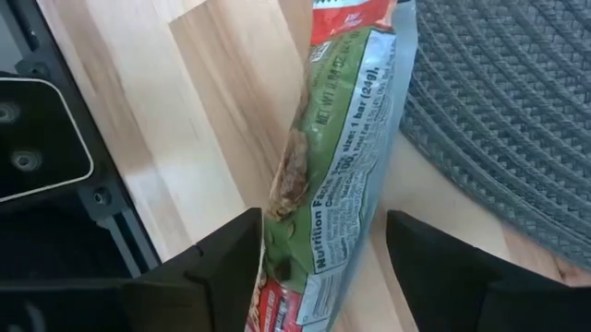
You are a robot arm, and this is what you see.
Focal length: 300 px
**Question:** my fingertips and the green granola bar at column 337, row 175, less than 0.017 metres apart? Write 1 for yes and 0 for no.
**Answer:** 0

